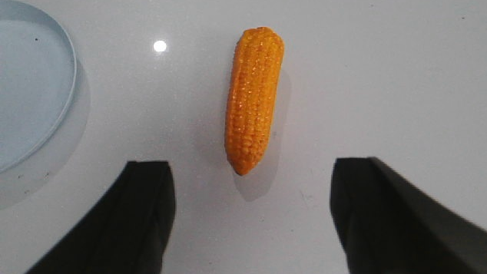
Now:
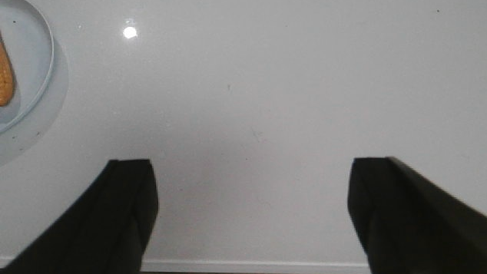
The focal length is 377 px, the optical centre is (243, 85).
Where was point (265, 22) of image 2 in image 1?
[321, 59]
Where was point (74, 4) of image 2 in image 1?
[105, 24]
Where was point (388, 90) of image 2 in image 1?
[472, 155]
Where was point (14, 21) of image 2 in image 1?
[36, 39]
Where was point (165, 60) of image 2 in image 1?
[201, 95]
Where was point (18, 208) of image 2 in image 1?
[14, 265]
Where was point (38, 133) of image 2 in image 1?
[47, 173]
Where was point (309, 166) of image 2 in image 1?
hidden
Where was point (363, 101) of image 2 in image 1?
[441, 166]
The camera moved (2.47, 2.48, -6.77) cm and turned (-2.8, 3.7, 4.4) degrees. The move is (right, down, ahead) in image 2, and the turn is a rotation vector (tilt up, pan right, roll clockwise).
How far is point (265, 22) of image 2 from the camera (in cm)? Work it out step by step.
In image 1: (321, 59)
Lens distortion: small
With the camera's turn undone = (321, 59) rotated by (2.8, -3.7, -4.4) degrees = (293, 36)
Shift in x = 293 - 265 = 28 px
Pixels from centre = 293 - 243 = 50 px
Depth = (focal length · move right - pixels from centre · move ahead) / shift = (377 · 2.47 - 50 · (-6.77)) / 28 = (931.19 - (-338.5)) / 28 = 1269.69 / 28 = 45.3 cm
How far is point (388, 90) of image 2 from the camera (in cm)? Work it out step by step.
In image 1: (472, 155)
Lens distortion: small
With the camera's turn undone = (472, 155) rotated by (2.8, -3.7, -4.4) degrees = (442, 118)
Shift in x = 442 - 388 = 54 px
Pixels from centre = 442 - 243 = 199 px
Depth = (focal length · move right - pixels from centre · move ahead) / shift = (377 · 2.47 - 199 · (-6.77)) / 54 = (931.19 - (-1347.23)) / 54 = 2278.42 / 54 = 42.2 cm
